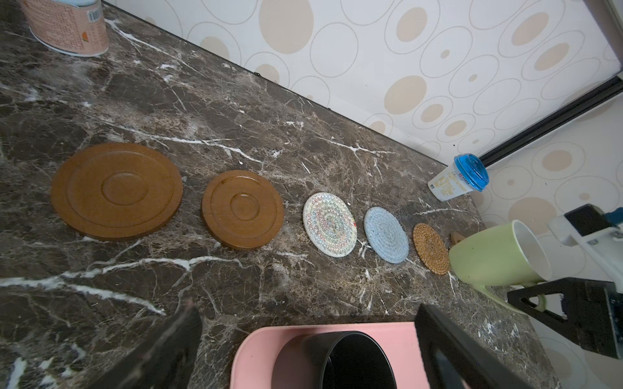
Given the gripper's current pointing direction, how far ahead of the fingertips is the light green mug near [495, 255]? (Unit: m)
0.18 metres
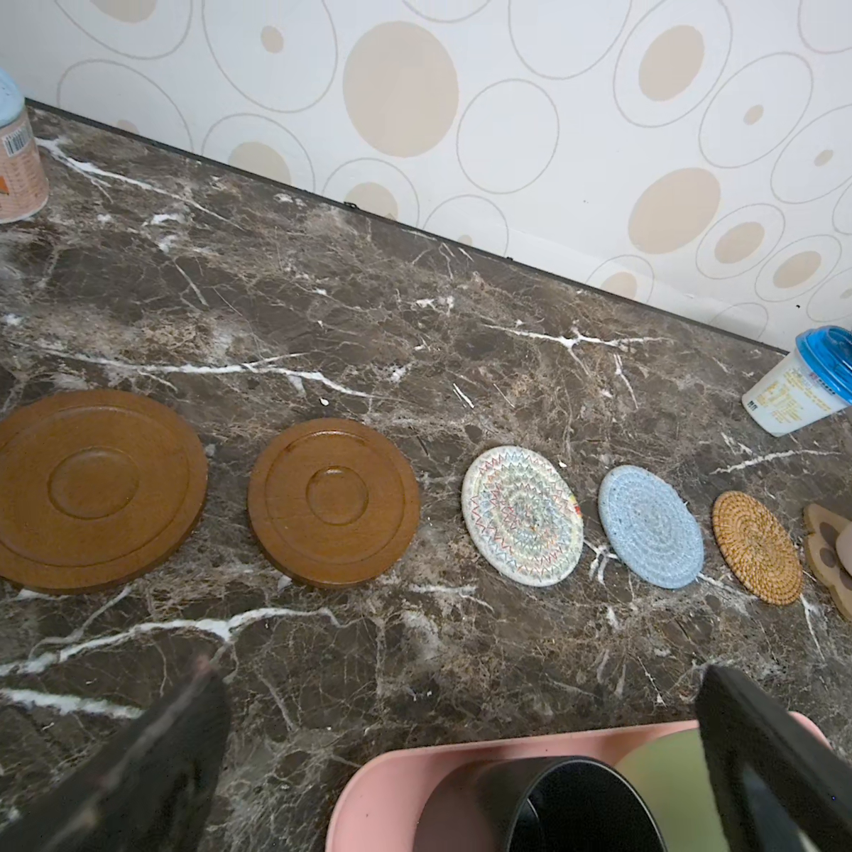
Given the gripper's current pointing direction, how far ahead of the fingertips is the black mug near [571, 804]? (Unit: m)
0.07 metres
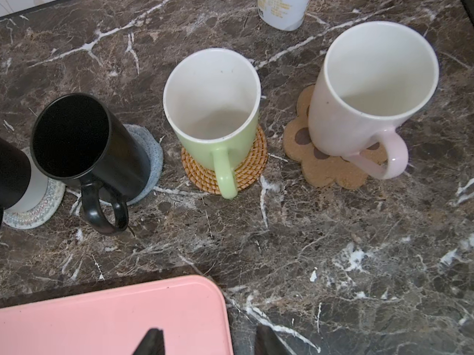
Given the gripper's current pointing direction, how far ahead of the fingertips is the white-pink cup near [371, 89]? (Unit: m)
0.20 metres
